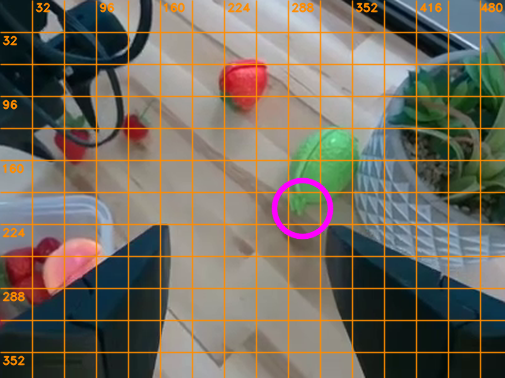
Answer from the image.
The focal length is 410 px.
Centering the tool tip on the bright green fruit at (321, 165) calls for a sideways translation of seventy-five millimetres right.
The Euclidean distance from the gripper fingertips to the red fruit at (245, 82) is two hundred ninety-four millimetres.
